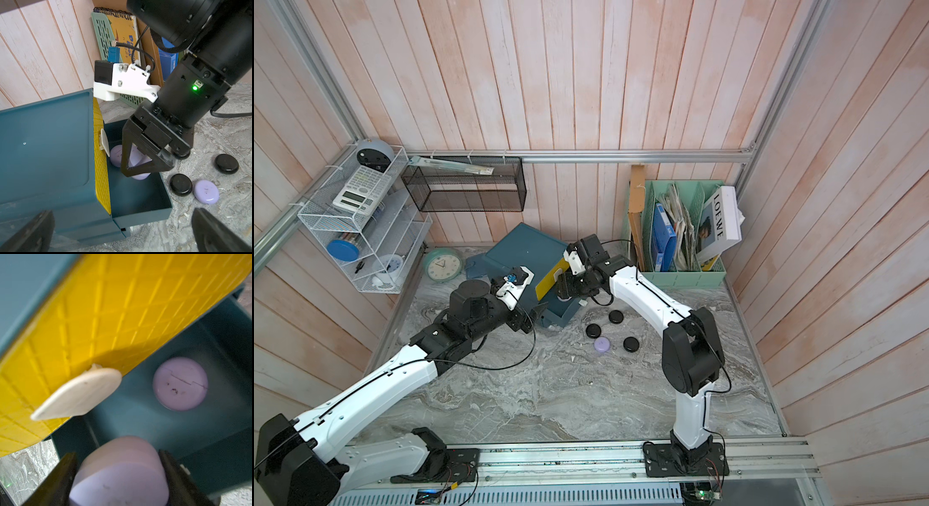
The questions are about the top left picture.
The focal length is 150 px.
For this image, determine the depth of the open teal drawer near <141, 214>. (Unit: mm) 201 mm
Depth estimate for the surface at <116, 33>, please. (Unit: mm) 410 mm
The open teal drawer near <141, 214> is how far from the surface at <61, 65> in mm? 466 mm
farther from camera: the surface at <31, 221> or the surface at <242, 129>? the surface at <242, 129>
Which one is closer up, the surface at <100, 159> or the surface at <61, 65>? the surface at <100, 159>
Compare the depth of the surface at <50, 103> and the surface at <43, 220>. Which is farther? the surface at <50, 103>
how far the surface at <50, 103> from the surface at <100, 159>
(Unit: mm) 136 mm
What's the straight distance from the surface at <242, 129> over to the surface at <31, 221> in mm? 517 mm
